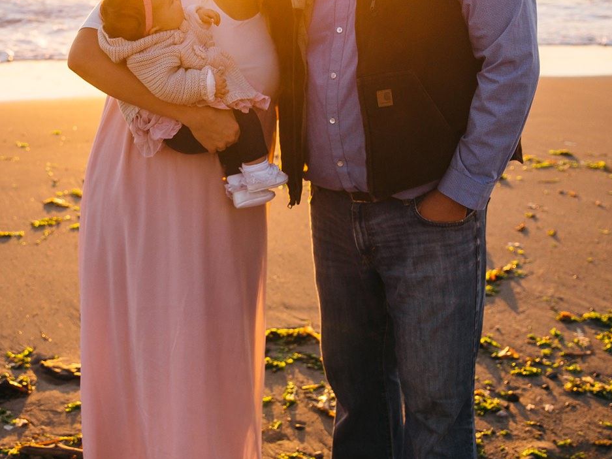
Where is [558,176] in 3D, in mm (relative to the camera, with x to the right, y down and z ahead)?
(2046, -442, 6149)

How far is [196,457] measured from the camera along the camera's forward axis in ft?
8.47

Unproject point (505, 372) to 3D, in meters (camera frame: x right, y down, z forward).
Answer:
(1.00, 0.71, 3.92)

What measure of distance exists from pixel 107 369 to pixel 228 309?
51cm

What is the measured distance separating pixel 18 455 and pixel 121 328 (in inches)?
42.3

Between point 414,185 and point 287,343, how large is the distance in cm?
207

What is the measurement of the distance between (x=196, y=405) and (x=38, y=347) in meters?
1.76

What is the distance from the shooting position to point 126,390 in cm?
269

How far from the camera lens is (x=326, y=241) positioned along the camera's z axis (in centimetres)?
263

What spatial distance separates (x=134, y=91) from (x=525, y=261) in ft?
11.0

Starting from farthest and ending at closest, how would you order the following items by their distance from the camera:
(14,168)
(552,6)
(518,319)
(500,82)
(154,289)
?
(552,6) → (14,168) → (518,319) → (154,289) → (500,82)

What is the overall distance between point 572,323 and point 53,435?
9.23 ft

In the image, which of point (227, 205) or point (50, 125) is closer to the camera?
point (227, 205)

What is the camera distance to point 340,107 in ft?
7.53

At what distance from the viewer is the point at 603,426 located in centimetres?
355

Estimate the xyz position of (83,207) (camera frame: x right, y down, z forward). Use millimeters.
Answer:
(-769, -76, 2537)

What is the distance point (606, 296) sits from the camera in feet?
15.0

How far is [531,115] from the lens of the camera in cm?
767

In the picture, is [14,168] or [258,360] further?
[14,168]

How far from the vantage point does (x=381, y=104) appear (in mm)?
2177

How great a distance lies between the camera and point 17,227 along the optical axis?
200 inches

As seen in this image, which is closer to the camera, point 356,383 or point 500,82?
point 500,82

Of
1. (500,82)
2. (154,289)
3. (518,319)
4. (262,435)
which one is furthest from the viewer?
(518,319)
